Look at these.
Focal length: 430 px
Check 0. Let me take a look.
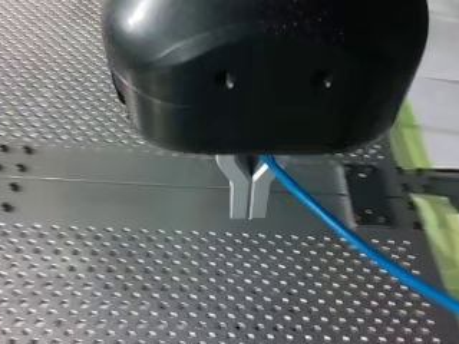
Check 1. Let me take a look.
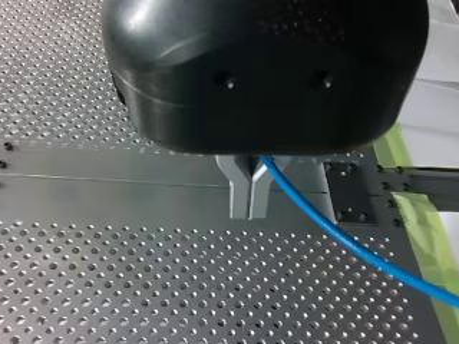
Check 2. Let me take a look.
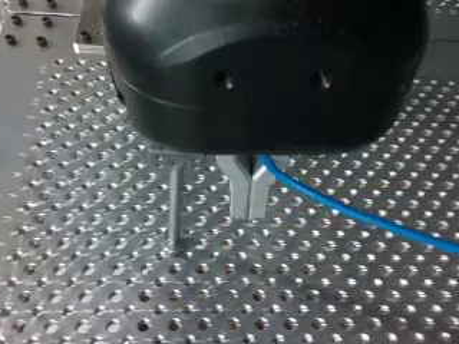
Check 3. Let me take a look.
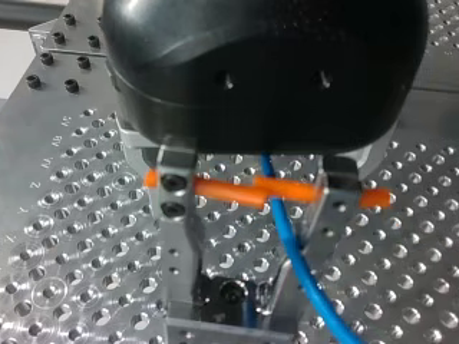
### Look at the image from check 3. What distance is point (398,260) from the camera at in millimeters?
253 millimetres.

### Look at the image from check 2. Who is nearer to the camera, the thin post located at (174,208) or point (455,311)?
The thin post located at (174,208).

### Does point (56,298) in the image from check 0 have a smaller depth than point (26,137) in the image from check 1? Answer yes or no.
Yes.

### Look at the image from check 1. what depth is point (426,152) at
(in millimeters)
659 millimetres.

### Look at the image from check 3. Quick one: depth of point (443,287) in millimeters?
243 millimetres.

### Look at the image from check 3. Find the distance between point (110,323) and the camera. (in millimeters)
217 millimetres.

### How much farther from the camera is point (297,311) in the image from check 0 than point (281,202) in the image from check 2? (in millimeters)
110 millimetres.

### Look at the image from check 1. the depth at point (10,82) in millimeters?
627 millimetres.

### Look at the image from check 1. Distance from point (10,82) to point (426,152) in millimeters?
617 millimetres.

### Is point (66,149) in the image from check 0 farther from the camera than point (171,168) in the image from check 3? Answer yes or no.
Yes.

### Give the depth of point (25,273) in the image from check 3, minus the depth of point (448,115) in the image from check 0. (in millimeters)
-477 millimetres.

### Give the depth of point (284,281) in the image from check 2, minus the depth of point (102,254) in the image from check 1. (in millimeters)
-159 millimetres.

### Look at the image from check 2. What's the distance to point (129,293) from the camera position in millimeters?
299 millimetres.

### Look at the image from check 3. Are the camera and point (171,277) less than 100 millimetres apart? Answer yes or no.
Yes.

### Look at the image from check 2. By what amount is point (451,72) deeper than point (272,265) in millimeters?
156 millimetres.

